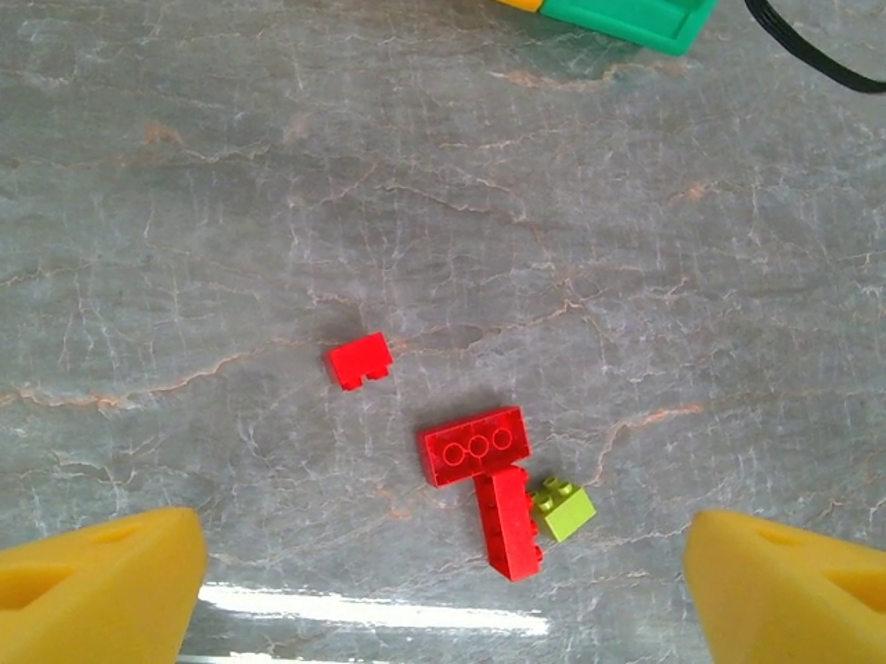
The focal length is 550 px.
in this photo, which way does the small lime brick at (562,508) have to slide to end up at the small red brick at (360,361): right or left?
left
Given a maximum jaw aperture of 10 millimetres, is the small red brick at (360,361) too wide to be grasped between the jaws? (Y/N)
Y
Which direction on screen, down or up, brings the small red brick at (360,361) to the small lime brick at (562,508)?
down
